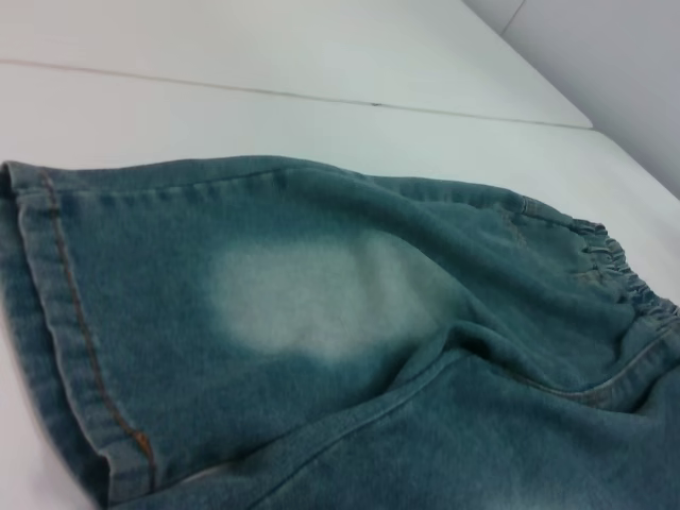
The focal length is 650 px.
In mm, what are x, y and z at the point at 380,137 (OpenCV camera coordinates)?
(42, -105, 561)

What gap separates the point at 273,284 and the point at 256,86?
224mm

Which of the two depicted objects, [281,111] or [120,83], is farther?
[281,111]

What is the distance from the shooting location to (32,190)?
303 millimetres

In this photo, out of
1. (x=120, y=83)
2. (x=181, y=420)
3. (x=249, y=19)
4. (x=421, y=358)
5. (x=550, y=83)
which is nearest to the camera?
(x=181, y=420)

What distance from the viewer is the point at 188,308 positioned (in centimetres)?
31.0

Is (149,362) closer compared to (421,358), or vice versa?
(149,362)

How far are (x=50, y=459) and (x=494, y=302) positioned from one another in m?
0.30

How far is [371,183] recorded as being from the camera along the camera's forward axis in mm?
443

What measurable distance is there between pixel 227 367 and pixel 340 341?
7.1 cm

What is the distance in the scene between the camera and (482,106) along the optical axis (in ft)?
2.48

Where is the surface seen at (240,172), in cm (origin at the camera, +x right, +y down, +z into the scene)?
(-5.5, -5.1, 38.5)

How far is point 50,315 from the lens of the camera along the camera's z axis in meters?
0.27

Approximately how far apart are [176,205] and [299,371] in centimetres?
11.6

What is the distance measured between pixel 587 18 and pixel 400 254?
29.51 inches

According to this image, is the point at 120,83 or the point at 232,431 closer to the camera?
the point at 232,431

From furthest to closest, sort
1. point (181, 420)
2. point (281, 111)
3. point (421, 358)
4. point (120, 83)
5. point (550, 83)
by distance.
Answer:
point (550, 83) → point (281, 111) → point (120, 83) → point (421, 358) → point (181, 420)

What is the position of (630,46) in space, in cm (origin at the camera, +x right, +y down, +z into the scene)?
(43.2, -30.9, 94.9)

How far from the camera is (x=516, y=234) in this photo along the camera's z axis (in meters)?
0.53

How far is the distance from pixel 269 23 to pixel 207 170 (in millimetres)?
303

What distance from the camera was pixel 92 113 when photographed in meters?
0.39

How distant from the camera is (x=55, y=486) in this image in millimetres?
227

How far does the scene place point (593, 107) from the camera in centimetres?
99.4
